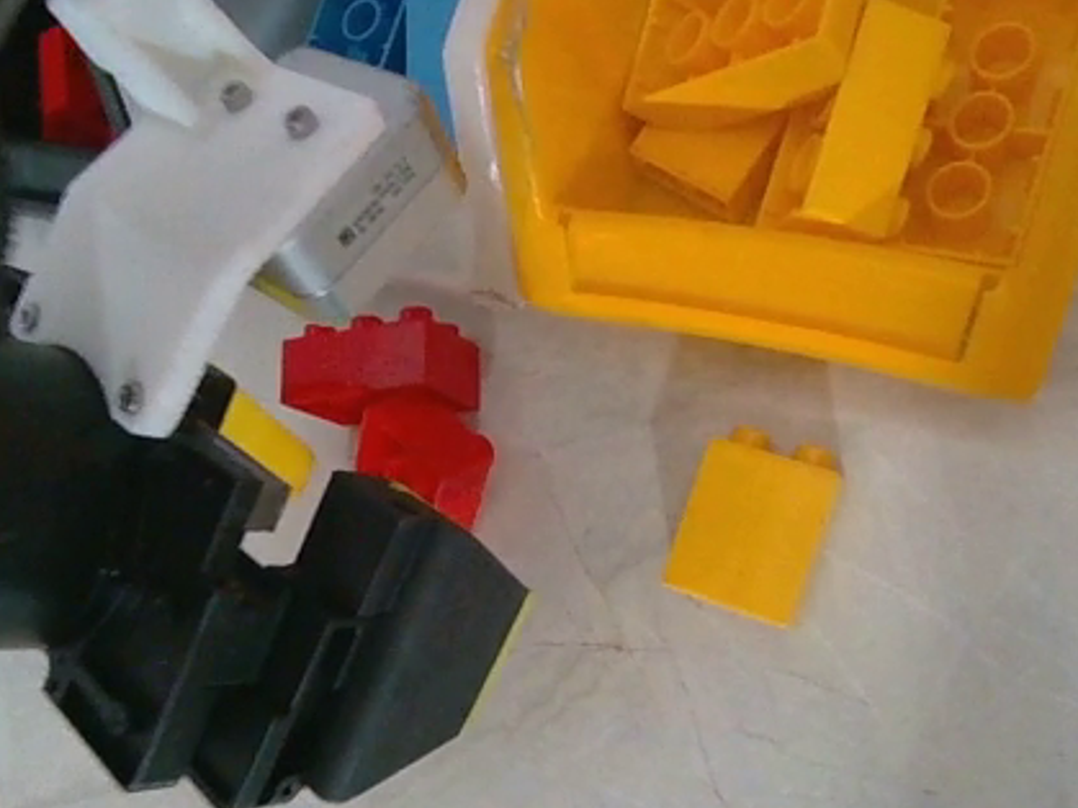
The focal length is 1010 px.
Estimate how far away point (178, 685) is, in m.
0.171
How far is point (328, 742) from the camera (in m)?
0.192
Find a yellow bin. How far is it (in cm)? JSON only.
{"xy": [791, 297], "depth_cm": 21.9}
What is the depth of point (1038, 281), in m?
0.188
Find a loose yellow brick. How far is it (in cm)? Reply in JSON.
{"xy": [752, 528], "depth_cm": 23.9}
